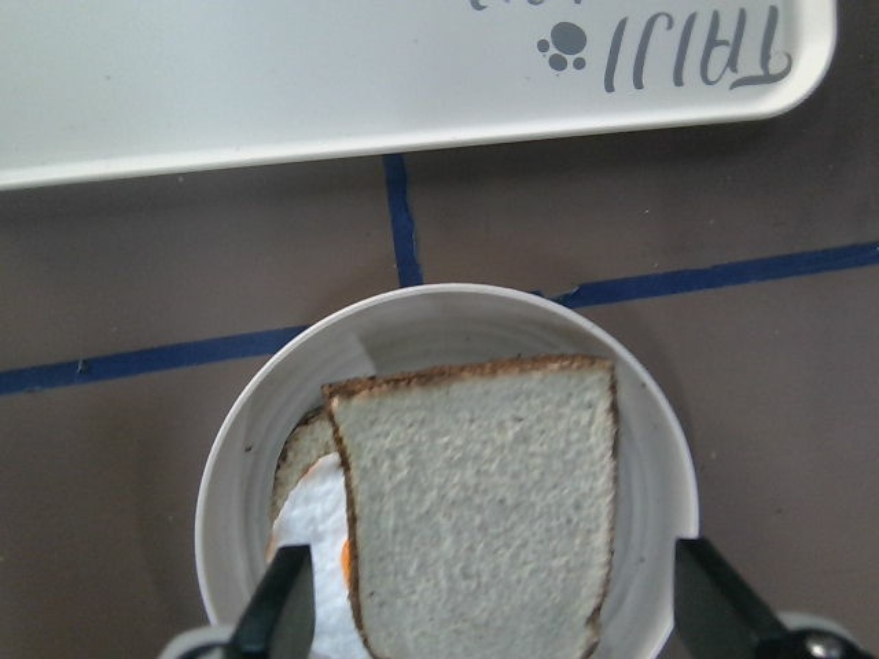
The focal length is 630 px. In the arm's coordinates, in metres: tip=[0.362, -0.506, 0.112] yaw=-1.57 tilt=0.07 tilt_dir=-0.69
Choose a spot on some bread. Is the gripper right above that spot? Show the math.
Bread: pixel (481, 466)
Spot straight below the gripper: (466, 482)
Offset right in the image: about 0.005 m
Offset up in the image: about 0.006 m
Image right, in the arm's axes = (cos(yaw), sin(yaw)) = (cos(-1.57), sin(-1.57)) = (0.001, -1.000)
Image up, in the arm's axes = (-sin(yaw), cos(yaw)) = (1.000, 0.001)
Move = offset right * image right + offset up * image up = 0.005 * (0.001, -1.000) + 0.006 * (1.000, 0.001) = (0.006, -0.005) m
Goal = tip + move = (0.362, -0.506) + (0.006, -0.005) = (0.368, -0.511) m
Distance to move = sqrt(0.006^2 + (-0.005)^2) = 0.008 m
Lined up (within 0.02 m)? 0.008 < 0.02, so yes
